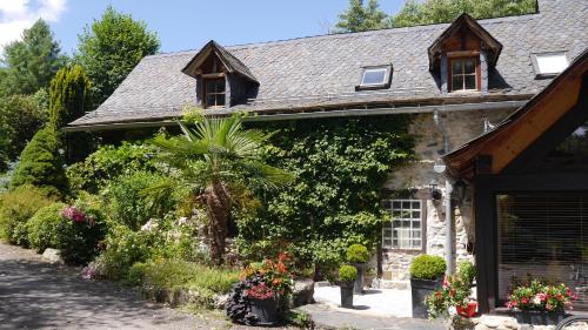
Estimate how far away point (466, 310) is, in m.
6.703
